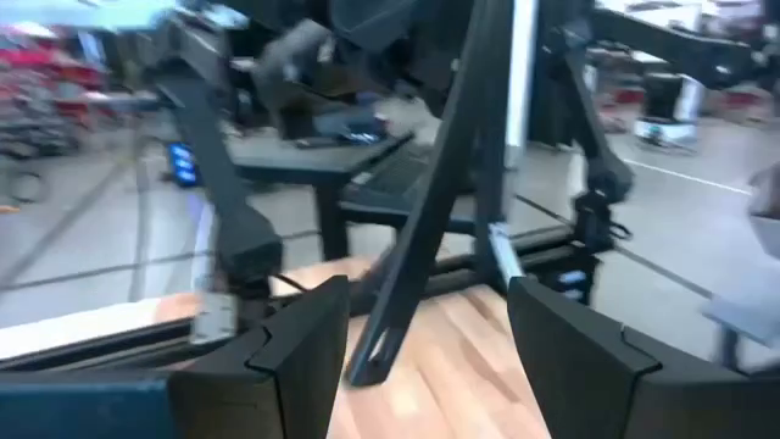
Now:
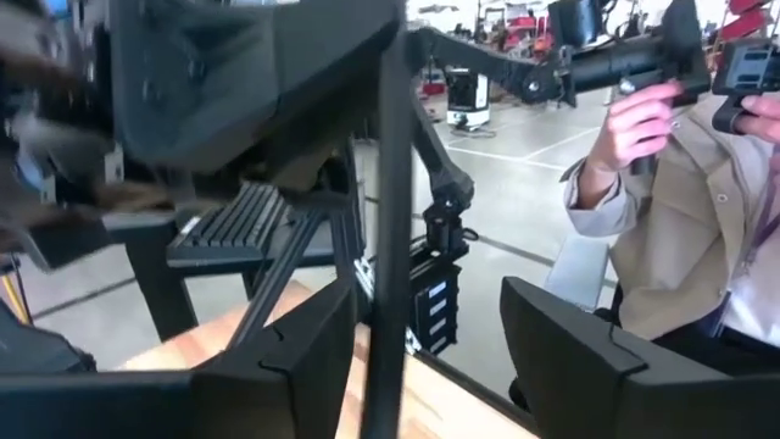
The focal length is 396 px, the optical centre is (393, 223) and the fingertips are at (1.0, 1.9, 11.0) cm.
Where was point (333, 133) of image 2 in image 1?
[461, 40]
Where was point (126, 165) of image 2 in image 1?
[335, 51]
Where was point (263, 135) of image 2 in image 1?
[410, 25]
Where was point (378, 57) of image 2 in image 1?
out of view
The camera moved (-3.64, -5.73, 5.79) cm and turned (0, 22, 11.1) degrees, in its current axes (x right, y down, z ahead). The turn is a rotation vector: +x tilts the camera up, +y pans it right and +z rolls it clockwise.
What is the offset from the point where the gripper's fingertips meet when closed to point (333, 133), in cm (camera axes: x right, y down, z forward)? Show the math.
In image 1: (461, 40)
Lens distortion: small
Without the rotation = (461, 40) rotated by (0, -22, -11.1) degrees = (270, 40)
Parallax in y = 40 - 133 = -93 px
Pixels from centre = 40 - 223 = -183 px
Depth = (focal length × move down - pixels from centre × move ahead) / parallax = (396 × (-5.73) - (-183) × 5.79) / (-93) = (-2269.08 - (-1059.57)) / (-93) = -1209.51 / (-93) = 13.0 cm
Right of the camera = (x - centre x) × depth / focal length = (333 - 393) × 13.0 / 396 = -2.0 cm
Down from the camera = (y - centre y) × depth / focal length = (133 - 223) × 13.0 / 396 = -3.0 cm
Offset = (right, down, depth) - fingertips = (-2.0, -3.0, 13.0) - (1.0, 1.9, 11.0) = (-3.0, -4.9, 2.0) cm
Would the fingertips close on that exact spot? no
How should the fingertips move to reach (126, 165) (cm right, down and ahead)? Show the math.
In image 1: (335, 51)
Lens distortion: small
Without the rotation = (335, 51) rotated by (0, -22, -11.1) degrees = (122, 56)
Parallax in y = 56 - 165 = -109 px
Pixels from centre = 56 - 223 = -167 px
Depth = (focal length × move down - pixels from centre × move ahead) / parallax = (396 × (-5.73) - (-167) × 5.79) / (-109) = (-2269.08 - (-966.93)) / (-109) = -1302.15 / (-109) = 11.9 cm
Right of the camera = (x - centre x) × depth / focal length = (126 - 393) × 11.9 / 396 = -8.0 cm
Down from the camera = (y - centre y) × depth / focal length = (165 - 223) × 11.9 / 396 = -1.7 cm
Offset = (right, down, depth) - fingertips = (-8.0, -1.7, 11.9) - (1.0, 1.9, 11.0) = (-9.0, -3.6, 0.9) cm
Would the fingertips close on that exact spot? no
